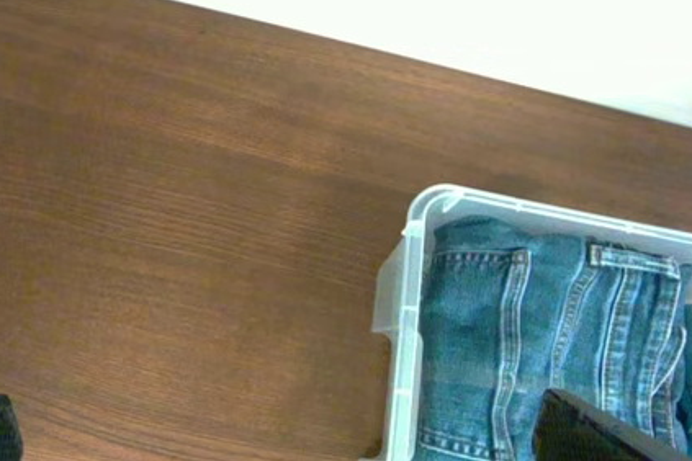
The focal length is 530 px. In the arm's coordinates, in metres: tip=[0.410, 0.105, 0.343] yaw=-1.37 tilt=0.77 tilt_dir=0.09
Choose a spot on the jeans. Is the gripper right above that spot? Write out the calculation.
Jeans: at (525, 349)
Going straight down, the gripper lands at: (232, 408)
Gap right in the image: about 0.192 m
Gap up in the image: about 0.039 m
Image right, in the arm's axes = (cos(yaw), sin(yaw)) = (cos(-1.37), sin(-1.37)) = (0.199, -0.980)
Image up, in the arm's axes = (-sin(yaw), cos(yaw)) = (0.980, 0.199)
Move = gap right * image right + gap up * image up = 0.192 * (0.199, -0.980) + 0.039 * (0.980, 0.199) = (0.076, -0.180) m
Goal = tip + move = (0.410, 0.105) + (0.076, -0.180) = (0.486, -0.075) m
Distance to move = sqrt(0.076^2 + (-0.180)^2) = 0.195 m
Lined up (within 0.02 m)? 0.195 >= 0.02, so no
